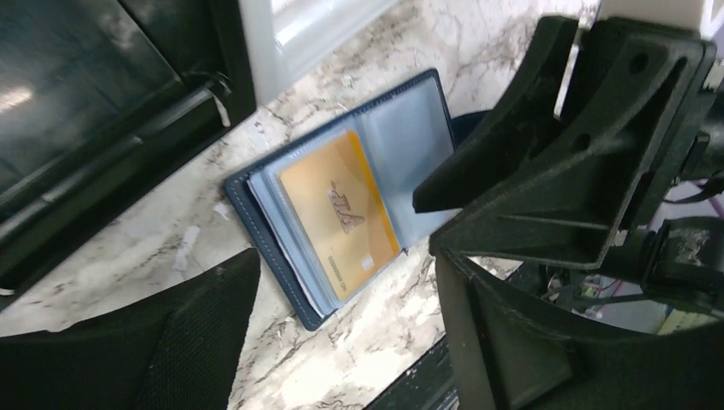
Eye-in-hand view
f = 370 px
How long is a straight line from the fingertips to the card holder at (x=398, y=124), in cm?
11.2 cm.
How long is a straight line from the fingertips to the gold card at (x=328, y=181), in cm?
6.6 cm.
